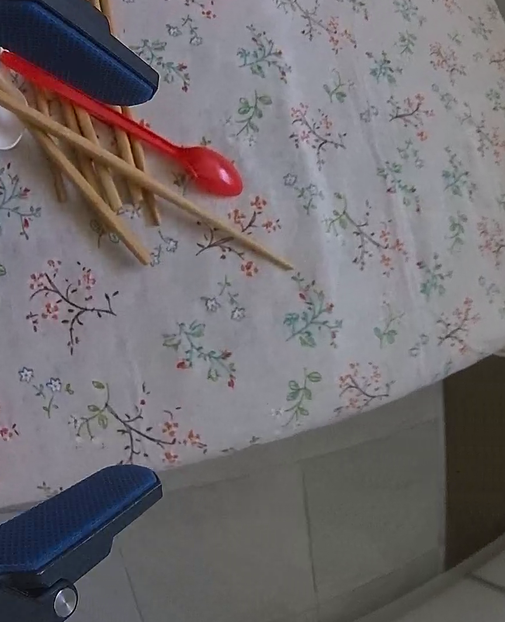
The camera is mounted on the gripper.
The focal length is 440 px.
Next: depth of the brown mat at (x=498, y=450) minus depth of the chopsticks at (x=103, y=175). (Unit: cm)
57.1cm
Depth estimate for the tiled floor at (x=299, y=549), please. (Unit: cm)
63.3cm
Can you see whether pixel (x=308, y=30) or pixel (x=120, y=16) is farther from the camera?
pixel (x=308, y=30)
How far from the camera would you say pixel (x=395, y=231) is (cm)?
33.2cm
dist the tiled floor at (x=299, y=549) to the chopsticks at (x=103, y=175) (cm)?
63.2cm
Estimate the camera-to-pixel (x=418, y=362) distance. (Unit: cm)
33.3cm
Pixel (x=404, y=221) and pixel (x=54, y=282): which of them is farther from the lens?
pixel (x=404, y=221)
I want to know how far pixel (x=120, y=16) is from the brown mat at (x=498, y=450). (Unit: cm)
99.2cm
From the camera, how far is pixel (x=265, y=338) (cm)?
28.3cm
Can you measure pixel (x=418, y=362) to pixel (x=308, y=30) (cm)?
29.4cm
